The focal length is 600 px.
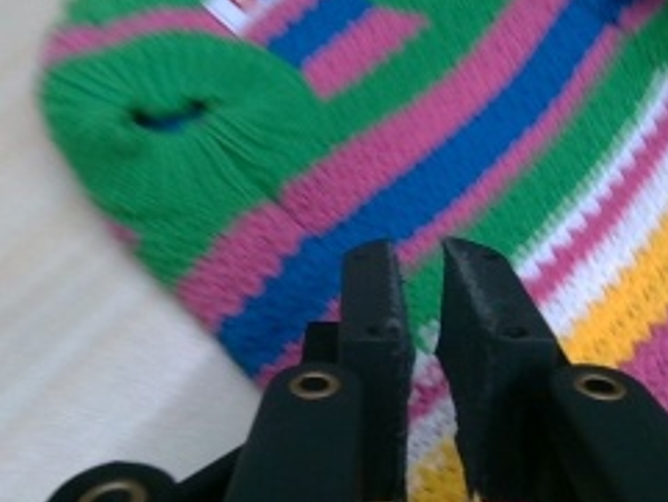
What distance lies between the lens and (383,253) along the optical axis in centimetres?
9.6

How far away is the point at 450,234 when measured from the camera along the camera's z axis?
0.461ft

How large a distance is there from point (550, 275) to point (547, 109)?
0.048 m

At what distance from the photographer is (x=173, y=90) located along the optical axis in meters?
0.157

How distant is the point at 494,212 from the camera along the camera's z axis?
0.473ft

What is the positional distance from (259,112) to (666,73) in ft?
0.370

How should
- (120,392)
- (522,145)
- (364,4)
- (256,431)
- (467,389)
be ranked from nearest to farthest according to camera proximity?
(256,431) < (467,389) < (120,392) < (522,145) < (364,4)

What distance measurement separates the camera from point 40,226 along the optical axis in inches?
5.80

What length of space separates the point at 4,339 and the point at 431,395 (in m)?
0.094

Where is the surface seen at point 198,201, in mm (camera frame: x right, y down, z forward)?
(-30, -11, 138)

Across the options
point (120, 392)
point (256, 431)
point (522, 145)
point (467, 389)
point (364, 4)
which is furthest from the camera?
point (364, 4)

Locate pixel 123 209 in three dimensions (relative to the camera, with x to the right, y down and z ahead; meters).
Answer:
(-0.047, -0.009, 0.137)

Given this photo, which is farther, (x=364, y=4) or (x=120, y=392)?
(x=364, y=4)

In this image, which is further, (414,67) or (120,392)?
(414,67)

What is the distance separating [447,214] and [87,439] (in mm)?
93

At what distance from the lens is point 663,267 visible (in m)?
0.139

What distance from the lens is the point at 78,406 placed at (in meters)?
0.129

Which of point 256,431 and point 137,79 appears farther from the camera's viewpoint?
point 137,79

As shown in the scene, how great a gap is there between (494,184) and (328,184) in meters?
0.041

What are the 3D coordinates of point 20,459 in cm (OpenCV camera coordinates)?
(-6.3, 4.2, 12.5)

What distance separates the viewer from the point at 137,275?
0.468 ft

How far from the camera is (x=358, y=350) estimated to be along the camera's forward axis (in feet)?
0.248
